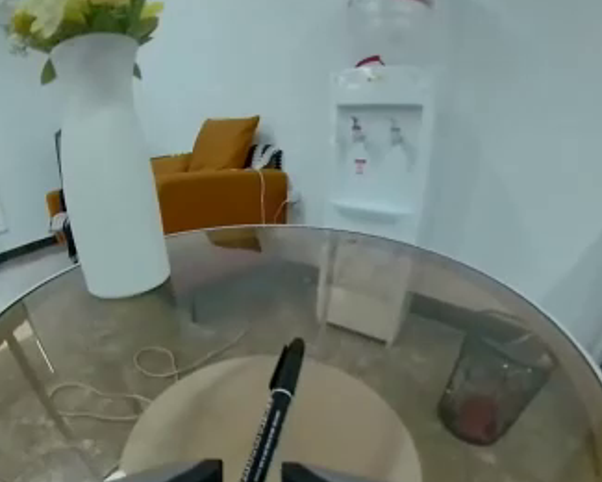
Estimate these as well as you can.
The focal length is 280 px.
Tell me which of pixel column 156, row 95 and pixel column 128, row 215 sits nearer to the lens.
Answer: Pixel column 128, row 215.
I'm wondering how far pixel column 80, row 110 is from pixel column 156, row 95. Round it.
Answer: Roughly 198 cm.
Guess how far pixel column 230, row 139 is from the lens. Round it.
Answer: Roughly 133 cm.
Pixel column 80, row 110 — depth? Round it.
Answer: Roughly 20 cm.
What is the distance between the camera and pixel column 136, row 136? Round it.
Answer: Roughly 23 cm.
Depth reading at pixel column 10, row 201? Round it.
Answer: Roughly 193 cm.
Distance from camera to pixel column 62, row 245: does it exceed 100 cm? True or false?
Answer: True.
